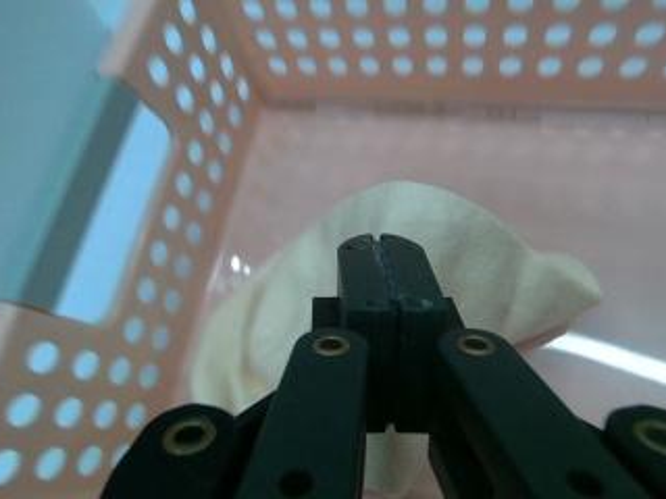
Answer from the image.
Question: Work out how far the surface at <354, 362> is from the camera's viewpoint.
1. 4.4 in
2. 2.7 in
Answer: 2. 2.7 in

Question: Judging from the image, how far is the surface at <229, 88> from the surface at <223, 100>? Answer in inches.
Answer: 0.3 in

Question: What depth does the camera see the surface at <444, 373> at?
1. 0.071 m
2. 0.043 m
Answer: 1. 0.071 m

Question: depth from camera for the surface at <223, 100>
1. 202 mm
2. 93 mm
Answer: 1. 202 mm

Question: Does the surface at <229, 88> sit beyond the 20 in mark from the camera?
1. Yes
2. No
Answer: 2. No

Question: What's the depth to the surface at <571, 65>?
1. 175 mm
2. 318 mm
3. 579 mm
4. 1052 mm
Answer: 1. 175 mm

